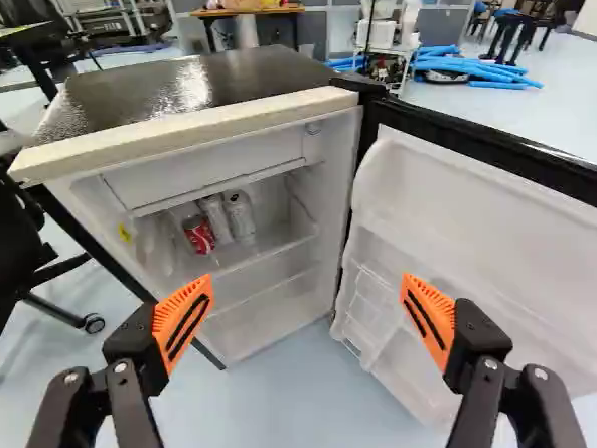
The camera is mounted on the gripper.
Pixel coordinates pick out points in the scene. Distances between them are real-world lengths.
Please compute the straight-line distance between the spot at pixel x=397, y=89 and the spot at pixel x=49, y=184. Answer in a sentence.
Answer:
Going straight from the spot at pixel x=397, y=89 to the spot at pixel x=49, y=184 covers 2907 millimetres.
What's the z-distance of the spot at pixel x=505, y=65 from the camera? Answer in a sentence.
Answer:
In camera coordinates, the spot at pixel x=505, y=65 has a depth of 2781 millimetres.
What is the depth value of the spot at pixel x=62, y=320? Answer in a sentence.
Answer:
The spot at pixel x=62, y=320 appears at a camera distance of 878 millimetres.
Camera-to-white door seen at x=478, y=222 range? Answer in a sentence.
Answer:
The white door seen at x=478, y=222 lies at roughly 312 millimetres from the camera.
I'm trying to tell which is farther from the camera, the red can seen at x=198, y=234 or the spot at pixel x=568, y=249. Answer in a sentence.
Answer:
Between the spot at pixel x=568, y=249 and the red can seen at x=198, y=234, the one that lies farther from the camera is the red can seen at x=198, y=234.
